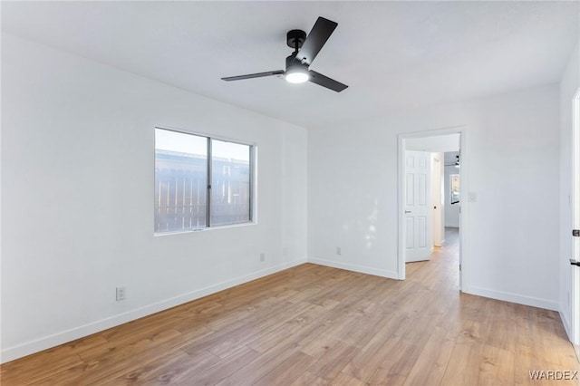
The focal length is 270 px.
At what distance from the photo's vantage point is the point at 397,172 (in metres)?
4.17

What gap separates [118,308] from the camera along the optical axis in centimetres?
271

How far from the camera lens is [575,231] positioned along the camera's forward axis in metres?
2.22

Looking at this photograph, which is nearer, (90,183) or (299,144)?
(90,183)

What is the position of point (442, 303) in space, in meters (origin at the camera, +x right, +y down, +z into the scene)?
(1.83, 1.32, 3.24)

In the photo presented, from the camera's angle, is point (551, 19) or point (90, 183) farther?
point (90, 183)

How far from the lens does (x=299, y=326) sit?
105 inches

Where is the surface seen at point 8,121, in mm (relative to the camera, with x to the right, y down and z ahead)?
(-2229, -564, 2145)

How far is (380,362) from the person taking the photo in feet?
6.91

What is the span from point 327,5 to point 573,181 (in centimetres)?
253

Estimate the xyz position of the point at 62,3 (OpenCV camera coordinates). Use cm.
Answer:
(-150, -125, 179)

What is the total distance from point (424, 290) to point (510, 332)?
1.14 metres

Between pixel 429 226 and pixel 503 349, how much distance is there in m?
3.33

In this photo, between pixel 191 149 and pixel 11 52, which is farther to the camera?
pixel 191 149

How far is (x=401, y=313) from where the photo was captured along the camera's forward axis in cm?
296

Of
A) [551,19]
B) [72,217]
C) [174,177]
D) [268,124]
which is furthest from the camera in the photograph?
[268,124]

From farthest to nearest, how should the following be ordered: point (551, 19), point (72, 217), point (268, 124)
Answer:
point (268, 124)
point (72, 217)
point (551, 19)

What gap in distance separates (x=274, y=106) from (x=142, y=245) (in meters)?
2.46

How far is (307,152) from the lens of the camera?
17.1ft

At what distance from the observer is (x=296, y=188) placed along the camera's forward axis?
16.4 ft

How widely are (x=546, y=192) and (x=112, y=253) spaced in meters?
4.75

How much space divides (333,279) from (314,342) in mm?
1812

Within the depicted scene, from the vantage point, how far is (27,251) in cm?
222
